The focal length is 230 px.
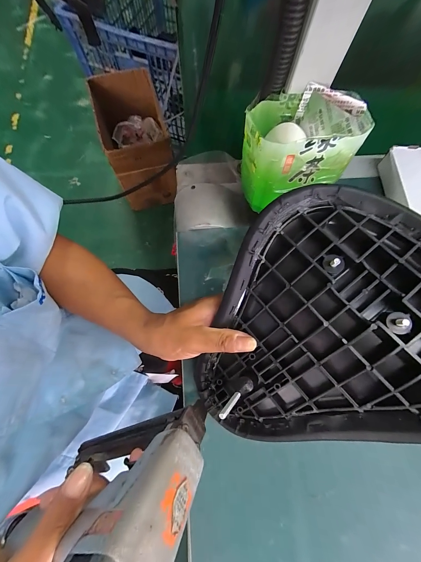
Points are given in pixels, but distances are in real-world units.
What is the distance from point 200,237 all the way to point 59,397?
0.906 feet

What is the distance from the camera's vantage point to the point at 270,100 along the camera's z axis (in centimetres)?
22.7

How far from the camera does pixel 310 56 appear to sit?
189 millimetres

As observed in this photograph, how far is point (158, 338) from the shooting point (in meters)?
0.219

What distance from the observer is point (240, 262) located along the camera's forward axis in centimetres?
19.4

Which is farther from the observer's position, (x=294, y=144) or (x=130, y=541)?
(x=294, y=144)

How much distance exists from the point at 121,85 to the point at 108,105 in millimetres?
120

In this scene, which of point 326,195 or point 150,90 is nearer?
point 326,195

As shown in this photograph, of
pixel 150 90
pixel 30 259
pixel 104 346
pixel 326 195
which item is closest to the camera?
pixel 326 195

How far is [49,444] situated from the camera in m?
0.240

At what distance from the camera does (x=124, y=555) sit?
0.106 meters

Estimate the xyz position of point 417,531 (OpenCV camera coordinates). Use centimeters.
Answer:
(21.0, 25.4, 23.0)

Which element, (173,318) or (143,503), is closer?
(143,503)

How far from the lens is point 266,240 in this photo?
188mm

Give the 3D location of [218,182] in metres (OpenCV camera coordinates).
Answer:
(0.011, -0.148, 0.342)

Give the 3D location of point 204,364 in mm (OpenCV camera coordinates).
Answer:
(-6, 86, 234)

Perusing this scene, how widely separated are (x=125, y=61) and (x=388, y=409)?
1.572 meters

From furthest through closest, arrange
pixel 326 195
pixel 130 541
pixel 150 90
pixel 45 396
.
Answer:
pixel 150 90 → pixel 45 396 → pixel 326 195 → pixel 130 541

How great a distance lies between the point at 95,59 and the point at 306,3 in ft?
4.869

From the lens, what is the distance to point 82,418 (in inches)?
11.61

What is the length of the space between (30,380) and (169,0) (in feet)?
7.413

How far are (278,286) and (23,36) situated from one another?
8.737 ft

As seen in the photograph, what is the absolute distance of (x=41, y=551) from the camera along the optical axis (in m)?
0.136
